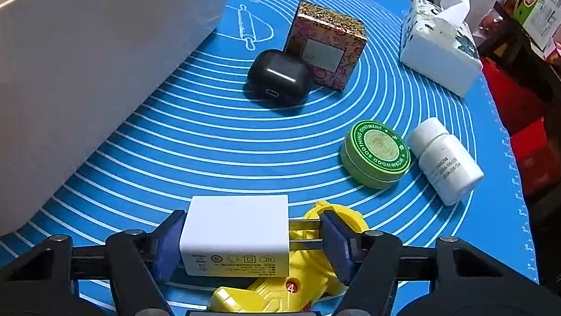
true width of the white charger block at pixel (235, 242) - 3.9 centimetres
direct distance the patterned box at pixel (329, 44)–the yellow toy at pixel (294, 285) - 18.4 centimetres
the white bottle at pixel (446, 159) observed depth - 21.4 centimetres
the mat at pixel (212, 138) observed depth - 21.7 centimetres
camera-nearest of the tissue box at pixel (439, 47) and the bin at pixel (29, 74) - the bin
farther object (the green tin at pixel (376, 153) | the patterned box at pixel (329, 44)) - the patterned box
